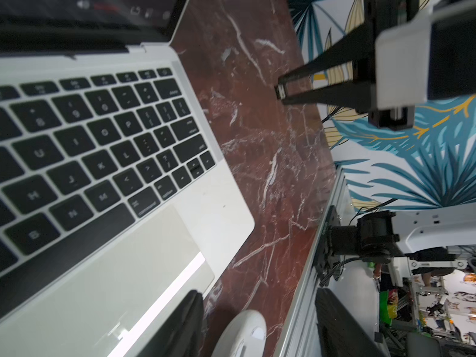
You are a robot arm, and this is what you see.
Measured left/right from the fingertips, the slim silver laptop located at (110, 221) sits 10.5 cm to the left.
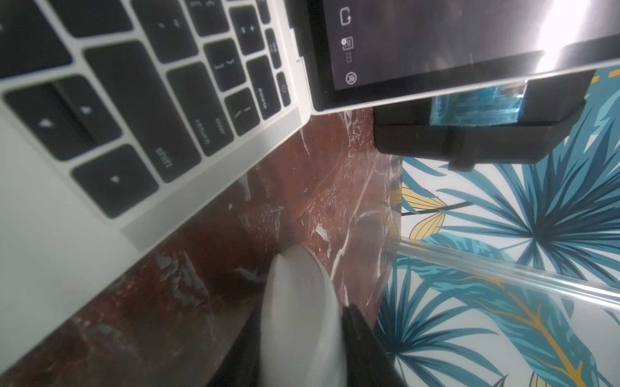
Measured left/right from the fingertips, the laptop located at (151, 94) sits 5.2 cm to the left.
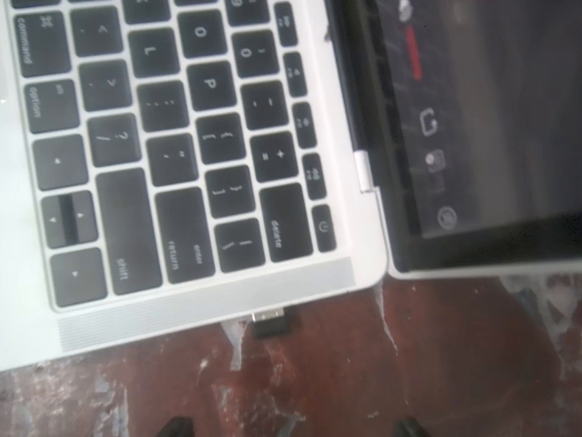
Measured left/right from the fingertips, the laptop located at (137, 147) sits 5.6 cm to the left.
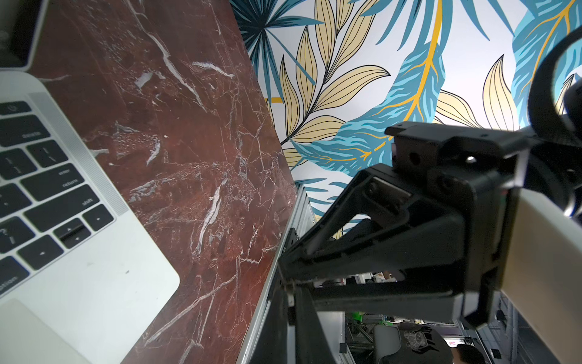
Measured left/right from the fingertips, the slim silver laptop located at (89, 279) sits 16.0 cm to the left.
